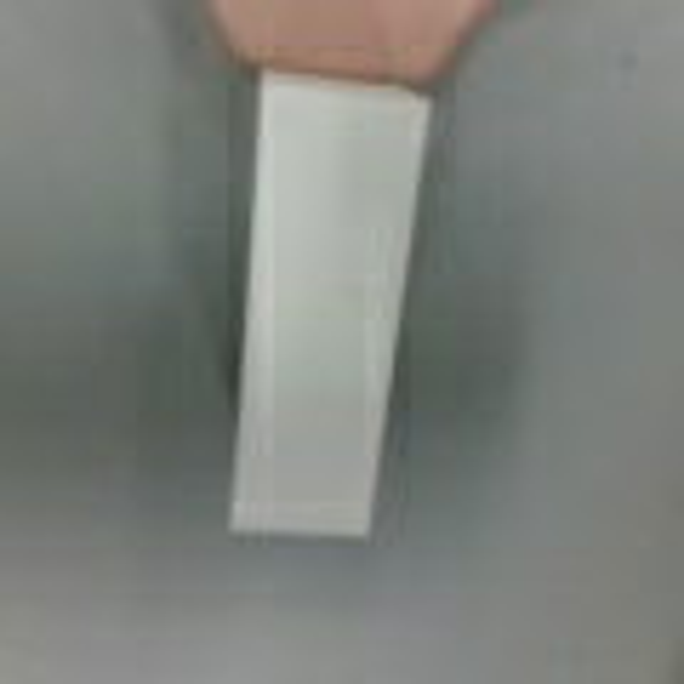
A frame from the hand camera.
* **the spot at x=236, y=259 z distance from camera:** 15cm
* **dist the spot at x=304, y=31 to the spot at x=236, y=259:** 4cm
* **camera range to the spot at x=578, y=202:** 15cm
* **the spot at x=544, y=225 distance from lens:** 15cm
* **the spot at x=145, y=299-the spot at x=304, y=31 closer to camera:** the spot at x=304, y=31
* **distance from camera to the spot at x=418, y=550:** 17cm
